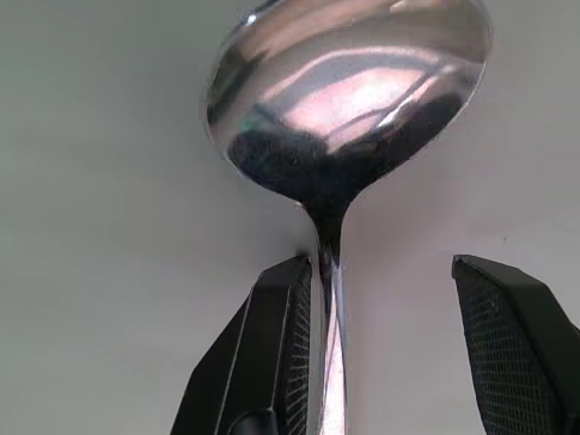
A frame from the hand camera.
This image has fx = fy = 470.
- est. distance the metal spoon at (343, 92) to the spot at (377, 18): 1.3 centimetres
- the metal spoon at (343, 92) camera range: 8.3 centimetres
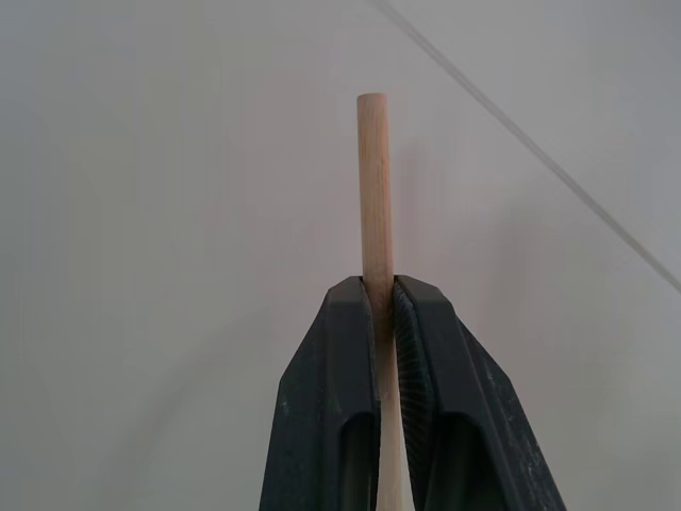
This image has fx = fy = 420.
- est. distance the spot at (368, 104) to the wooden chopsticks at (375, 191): 2.1 centimetres
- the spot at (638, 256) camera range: 16.4 centimetres
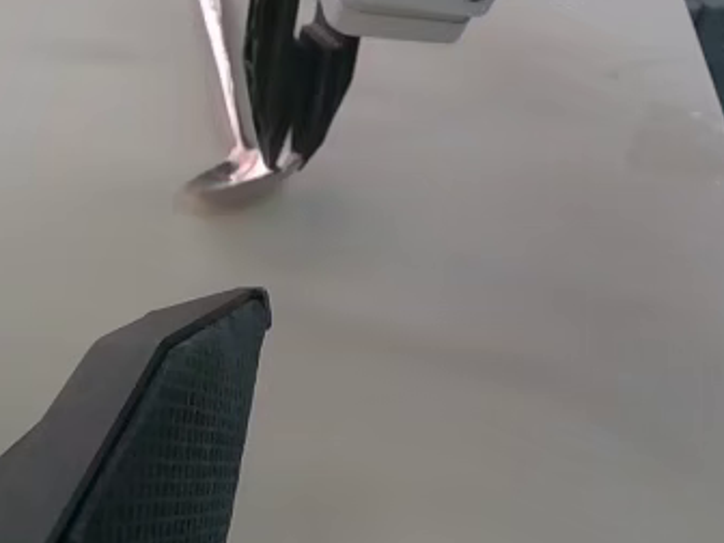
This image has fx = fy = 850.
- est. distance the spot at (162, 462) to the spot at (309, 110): 21.9 centimetres
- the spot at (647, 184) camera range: 35.8 centimetres
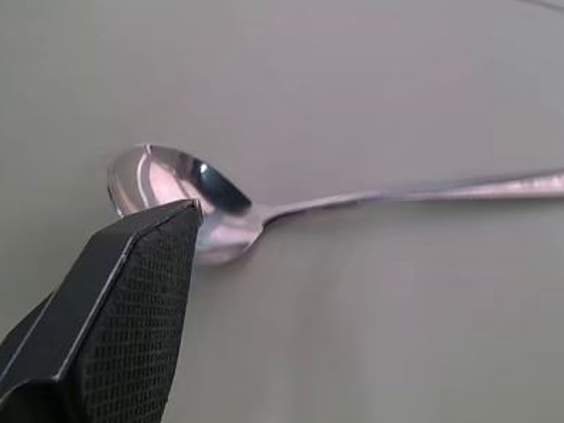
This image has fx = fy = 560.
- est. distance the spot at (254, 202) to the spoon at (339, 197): 2.9 centimetres
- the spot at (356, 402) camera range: 14.6 centimetres
